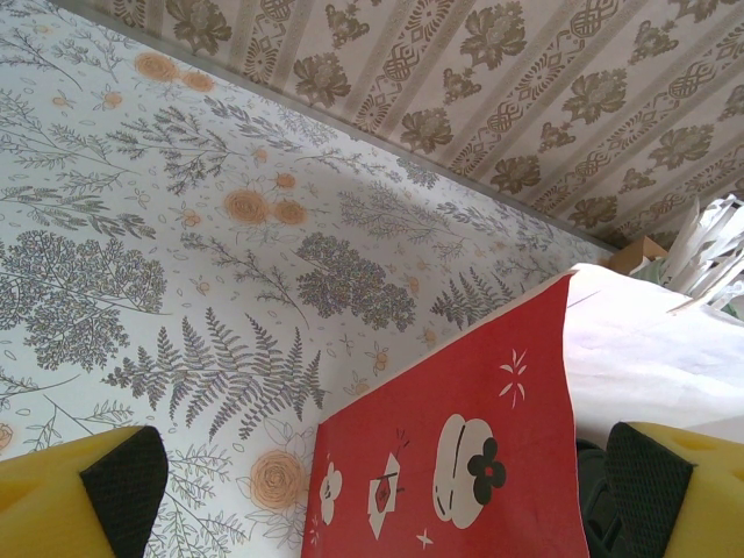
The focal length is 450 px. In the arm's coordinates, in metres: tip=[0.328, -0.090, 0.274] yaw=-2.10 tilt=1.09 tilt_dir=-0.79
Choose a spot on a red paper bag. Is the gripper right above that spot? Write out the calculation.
Red paper bag: pixel (450, 462)
Going straight down, the gripper lands at: (202, 532)
Gap right in the image ≈ 0.064 m
Gap up in the image ≈ 0.015 m
Image right, in the arm's axes = (cos(yaw), sin(yaw)) = (cos(-2.10), sin(-2.10)) = (-0.505, -0.863)
Image up, in the arm's axes = (-sin(yaw), cos(yaw)) = (0.863, -0.505)
Move = gap right * image right + gap up * image up = 0.064 * (-0.505, -0.863) + 0.015 * (0.863, -0.505) = (-0.019, -0.063) m
Goal = tip + move = (0.328, -0.090) + (-0.019, -0.063) = (0.309, -0.153) m
Distance to move = sqrt((-0.019)^2 + (-0.063)^2) = 0.066 m
Lined up (within 0.02 m)? 0.066 >= 0.02, so no
